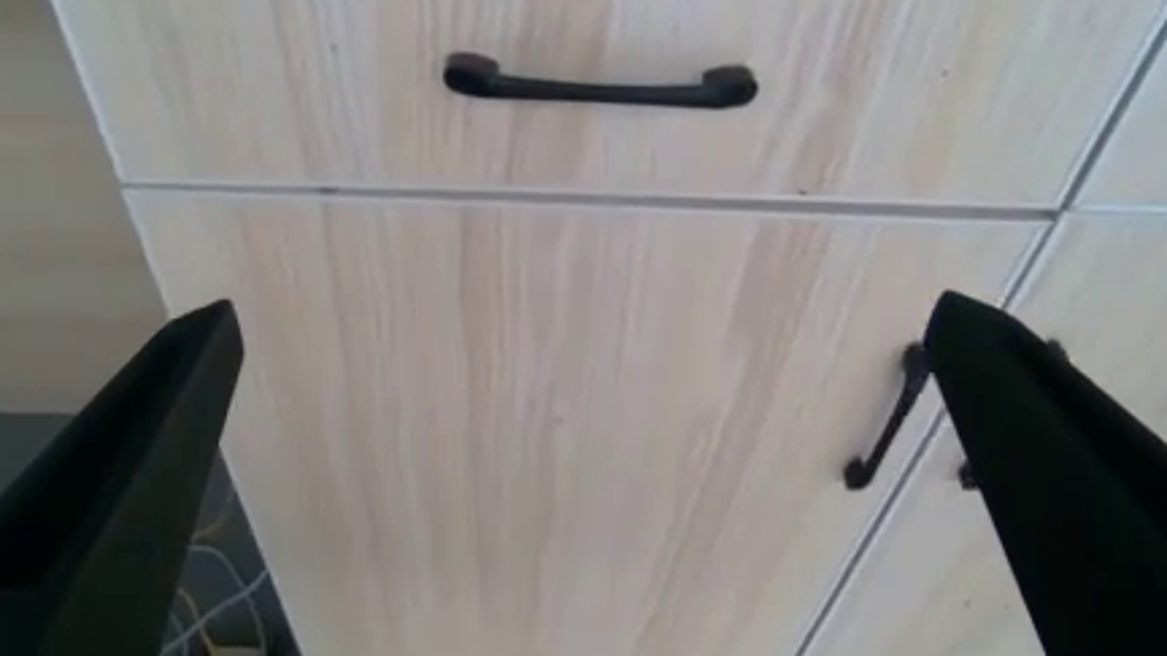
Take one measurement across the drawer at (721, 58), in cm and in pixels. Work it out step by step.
Real size ≈ 45.7 cm
Edges: (71, 43), (1124, 68)
Size in pixels = √((1124 − 71)² + (68 − 43)²) = 1053 px
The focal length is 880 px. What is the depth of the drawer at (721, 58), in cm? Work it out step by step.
Distance from the camera = focal length × real size ÷ size in pixels = 880 × 45.7 ÷ 1053 = 38.2 cm
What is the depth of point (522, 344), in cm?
51.6
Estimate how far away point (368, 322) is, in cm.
49.9
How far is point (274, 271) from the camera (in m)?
0.468
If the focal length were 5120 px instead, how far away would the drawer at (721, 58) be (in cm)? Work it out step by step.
Distance from the camera = focal length × real size ÷ size in pixels = 5120 × 45.7 ÷ 1053 = 222.2 cm
